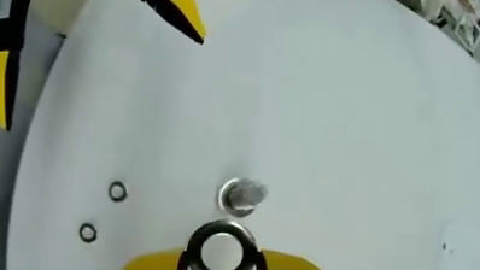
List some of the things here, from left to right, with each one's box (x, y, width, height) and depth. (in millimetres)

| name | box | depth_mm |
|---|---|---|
| small metal washer | [78, 223, 20, 20] | 211 |
| small metal washer | [109, 181, 19, 21] | 226 |

